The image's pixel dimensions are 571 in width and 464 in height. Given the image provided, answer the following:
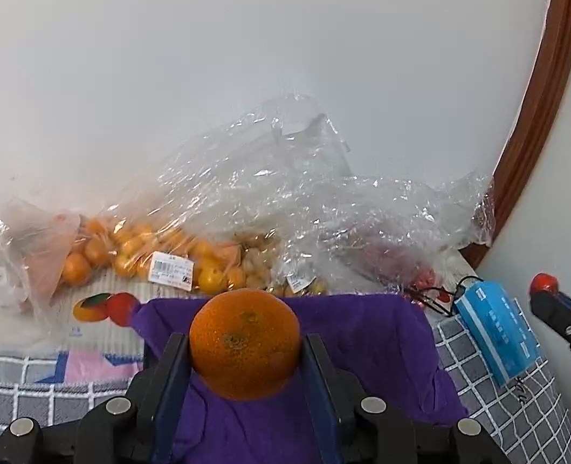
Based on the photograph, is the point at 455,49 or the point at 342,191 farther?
the point at 455,49

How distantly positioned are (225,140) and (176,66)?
11.4 cm

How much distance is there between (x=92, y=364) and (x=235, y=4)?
16.41 inches

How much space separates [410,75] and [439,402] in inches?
16.88

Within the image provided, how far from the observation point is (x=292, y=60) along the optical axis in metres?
0.369

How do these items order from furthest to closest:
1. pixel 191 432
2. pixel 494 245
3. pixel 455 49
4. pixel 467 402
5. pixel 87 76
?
1. pixel 494 245
2. pixel 455 49
3. pixel 467 402
4. pixel 87 76
5. pixel 191 432

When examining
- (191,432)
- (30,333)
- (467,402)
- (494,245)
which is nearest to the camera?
(191,432)

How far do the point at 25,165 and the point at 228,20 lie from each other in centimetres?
31.2

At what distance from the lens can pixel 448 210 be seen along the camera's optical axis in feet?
1.677

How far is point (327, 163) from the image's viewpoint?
42.0 cm

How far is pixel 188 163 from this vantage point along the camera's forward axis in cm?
33.5

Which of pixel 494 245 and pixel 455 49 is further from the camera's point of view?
pixel 494 245

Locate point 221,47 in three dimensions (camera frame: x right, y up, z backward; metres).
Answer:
(-0.067, 0.213, -0.334)

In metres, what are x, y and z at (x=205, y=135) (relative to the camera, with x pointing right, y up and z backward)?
(-0.080, 0.100, -0.325)

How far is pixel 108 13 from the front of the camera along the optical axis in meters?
0.263

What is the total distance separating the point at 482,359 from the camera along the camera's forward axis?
15.32 inches

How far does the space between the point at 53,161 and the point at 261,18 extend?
30.8 cm

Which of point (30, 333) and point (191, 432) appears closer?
point (191, 432)

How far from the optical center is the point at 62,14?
241 mm

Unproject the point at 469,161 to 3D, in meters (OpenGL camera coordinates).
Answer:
(0.357, 0.140, -0.560)

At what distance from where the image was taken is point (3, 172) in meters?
0.315

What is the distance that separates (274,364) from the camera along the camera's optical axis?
0.097 metres

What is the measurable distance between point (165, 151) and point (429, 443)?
0.404 m
